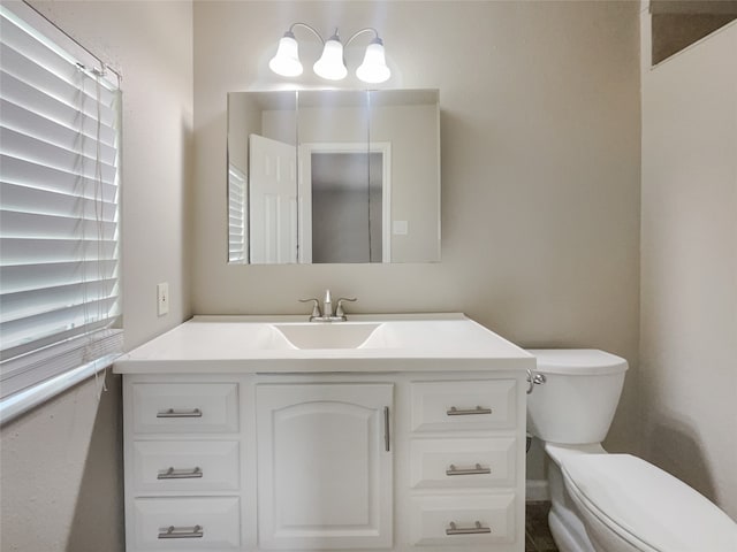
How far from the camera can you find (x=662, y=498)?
1063 mm

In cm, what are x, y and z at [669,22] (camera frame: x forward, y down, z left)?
(164, -105, -124)

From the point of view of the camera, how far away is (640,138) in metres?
1.70

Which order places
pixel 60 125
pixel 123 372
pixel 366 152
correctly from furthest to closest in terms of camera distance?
pixel 366 152
pixel 123 372
pixel 60 125

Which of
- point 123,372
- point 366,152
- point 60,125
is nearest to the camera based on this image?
point 60,125

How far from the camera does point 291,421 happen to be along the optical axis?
1085 millimetres

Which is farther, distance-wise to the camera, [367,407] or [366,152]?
[366,152]

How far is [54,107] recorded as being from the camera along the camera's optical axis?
0.83 meters

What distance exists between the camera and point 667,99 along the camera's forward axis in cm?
157

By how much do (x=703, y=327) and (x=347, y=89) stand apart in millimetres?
1633

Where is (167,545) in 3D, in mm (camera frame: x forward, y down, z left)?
(1087, 740, 551)

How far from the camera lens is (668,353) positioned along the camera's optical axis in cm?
159

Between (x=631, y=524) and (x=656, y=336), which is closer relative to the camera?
(x=631, y=524)

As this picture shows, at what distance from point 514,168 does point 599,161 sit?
369 millimetres

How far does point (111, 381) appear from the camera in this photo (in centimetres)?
106

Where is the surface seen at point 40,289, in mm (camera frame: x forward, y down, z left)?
(792, 26, 654)

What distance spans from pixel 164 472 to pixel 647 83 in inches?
89.2

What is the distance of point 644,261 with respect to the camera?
5.59 ft

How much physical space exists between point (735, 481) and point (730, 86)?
4.25 feet

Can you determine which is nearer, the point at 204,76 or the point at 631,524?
the point at 631,524

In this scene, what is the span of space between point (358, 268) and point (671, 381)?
133 centimetres

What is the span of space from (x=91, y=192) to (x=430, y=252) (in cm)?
117

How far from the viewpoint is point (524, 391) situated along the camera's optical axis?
1120 mm
